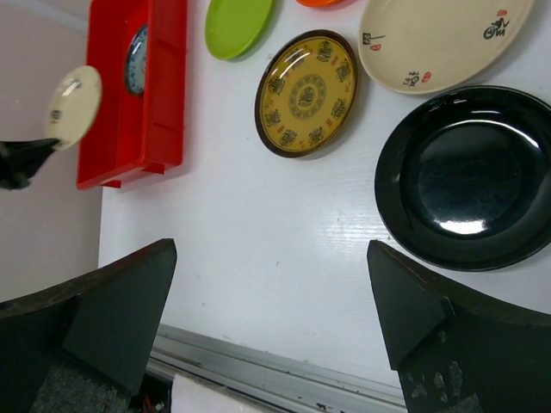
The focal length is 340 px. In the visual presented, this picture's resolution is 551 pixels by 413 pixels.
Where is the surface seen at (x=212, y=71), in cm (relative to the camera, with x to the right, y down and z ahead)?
(-11.5, -21.4, 54.3)

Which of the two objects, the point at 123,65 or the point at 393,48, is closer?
the point at 393,48

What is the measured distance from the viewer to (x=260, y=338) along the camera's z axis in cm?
42.1

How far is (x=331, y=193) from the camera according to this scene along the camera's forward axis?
37.2 centimetres

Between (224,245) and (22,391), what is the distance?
1.373ft

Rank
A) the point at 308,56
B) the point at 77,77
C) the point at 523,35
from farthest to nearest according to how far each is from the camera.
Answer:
the point at 77,77 → the point at 308,56 → the point at 523,35

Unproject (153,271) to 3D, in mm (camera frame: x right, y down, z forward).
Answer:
(-48, 25, 124)

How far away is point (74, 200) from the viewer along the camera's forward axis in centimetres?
79.3

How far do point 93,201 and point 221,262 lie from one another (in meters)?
0.516

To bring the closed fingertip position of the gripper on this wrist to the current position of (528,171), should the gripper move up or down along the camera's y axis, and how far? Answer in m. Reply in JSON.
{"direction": "up", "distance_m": 0.044}

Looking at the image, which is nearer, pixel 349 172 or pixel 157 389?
pixel 349 172

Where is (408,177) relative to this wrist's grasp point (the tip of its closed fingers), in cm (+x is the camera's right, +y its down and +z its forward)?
(12.1, -4.3, 16.0)

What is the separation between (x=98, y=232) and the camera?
82.3 cm

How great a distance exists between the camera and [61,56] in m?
0.809

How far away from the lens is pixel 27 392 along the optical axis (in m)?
0.067

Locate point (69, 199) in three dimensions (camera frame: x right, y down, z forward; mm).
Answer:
(-502, -12, 786)

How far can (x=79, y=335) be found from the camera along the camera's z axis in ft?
0.264

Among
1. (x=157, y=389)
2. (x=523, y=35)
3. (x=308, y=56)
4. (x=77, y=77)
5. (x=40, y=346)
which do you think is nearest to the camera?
(x=40, y=346)

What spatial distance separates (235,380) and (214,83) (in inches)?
17.30

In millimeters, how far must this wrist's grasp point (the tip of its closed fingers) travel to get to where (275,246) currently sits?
271

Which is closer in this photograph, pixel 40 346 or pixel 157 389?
pixel 40 346

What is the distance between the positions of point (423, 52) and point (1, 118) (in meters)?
0.834

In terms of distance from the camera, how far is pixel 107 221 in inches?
29.76

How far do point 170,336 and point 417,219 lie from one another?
0.446 meters

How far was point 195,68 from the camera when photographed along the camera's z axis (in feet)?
1.895

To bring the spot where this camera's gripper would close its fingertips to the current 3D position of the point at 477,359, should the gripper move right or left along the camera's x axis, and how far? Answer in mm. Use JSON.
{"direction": "right", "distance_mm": 44}

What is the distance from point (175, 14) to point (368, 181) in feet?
1.574
